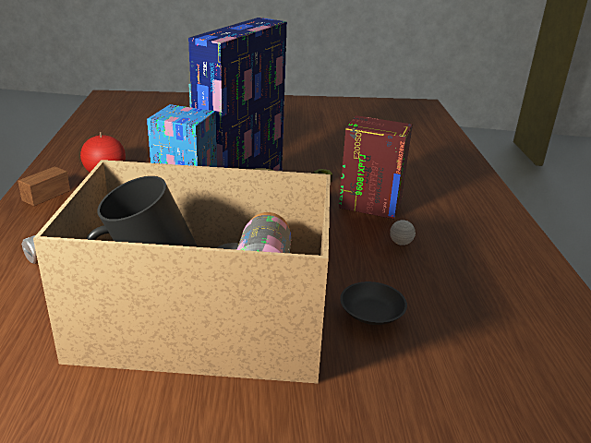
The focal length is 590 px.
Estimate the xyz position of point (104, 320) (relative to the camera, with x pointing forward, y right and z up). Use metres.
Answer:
(0.649, -0.209, -0.109)

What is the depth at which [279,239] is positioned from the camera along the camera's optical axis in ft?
2.237

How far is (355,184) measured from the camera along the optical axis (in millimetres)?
1015

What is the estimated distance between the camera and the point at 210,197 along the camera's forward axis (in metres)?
0.789

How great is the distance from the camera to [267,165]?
1.055 meters

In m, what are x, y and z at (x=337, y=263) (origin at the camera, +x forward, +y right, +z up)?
(0.894, 0.063, -0.063)

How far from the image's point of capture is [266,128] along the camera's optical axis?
101.6cm

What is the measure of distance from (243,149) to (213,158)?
7.9 centimetres

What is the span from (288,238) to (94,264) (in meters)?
0.227

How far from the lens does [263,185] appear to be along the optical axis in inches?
30.49

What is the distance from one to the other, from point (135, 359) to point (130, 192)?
198 millimetres

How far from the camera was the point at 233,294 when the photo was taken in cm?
62.2

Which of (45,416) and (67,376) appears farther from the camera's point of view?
(67,376)

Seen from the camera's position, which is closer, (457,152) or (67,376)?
(67,376)

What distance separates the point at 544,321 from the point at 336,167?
0.537m

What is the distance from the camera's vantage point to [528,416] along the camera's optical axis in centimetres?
64.6

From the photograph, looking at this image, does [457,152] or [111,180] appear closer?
[111,180]
